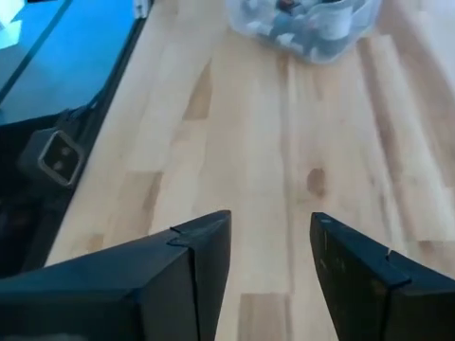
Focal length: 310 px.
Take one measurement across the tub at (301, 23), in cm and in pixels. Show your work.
Physical span ≈ 17.2 cm
Edges: (237, 31), (365, 31)
Span in pixels = 365 − 237 = 128 px
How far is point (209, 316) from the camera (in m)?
0.075
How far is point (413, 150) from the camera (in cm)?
29.4
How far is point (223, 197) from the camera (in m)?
0.295
